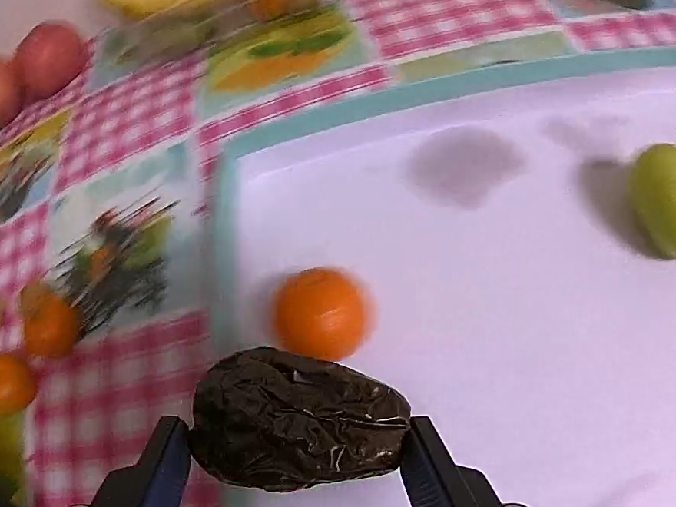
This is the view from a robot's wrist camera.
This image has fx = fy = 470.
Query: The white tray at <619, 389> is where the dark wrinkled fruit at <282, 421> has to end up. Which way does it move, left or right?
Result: Right.
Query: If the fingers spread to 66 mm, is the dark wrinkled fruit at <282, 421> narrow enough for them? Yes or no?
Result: Yes.
